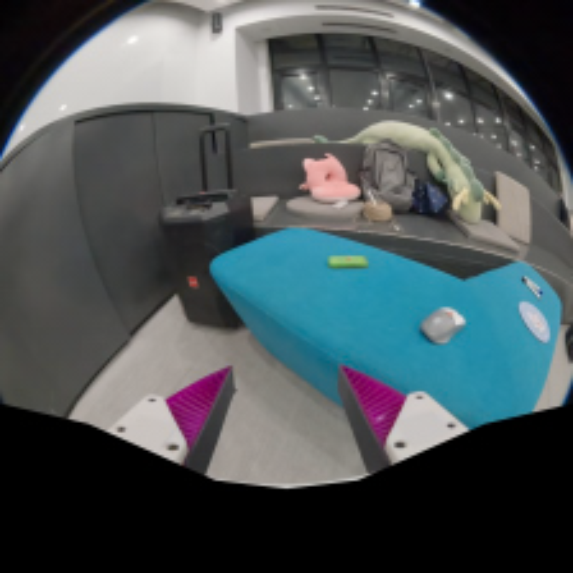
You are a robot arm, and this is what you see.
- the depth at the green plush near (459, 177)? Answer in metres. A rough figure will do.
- 0.84 m
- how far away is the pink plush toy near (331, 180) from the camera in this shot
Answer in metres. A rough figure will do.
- 1.25 m
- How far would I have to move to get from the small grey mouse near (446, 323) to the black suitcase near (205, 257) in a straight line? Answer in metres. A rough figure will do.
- 0.77 m
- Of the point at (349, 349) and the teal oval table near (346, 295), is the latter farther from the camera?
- Yep
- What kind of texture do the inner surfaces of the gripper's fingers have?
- Ridged, with parallel lines
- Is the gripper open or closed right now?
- The gripper is open, with a wide gap between its two fingers.
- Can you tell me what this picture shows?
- A two-fingered gripper faces a blue upholstered piece with a few small items on it, with a black wheeled case and a dark bench holding plush toys and bags behind it.
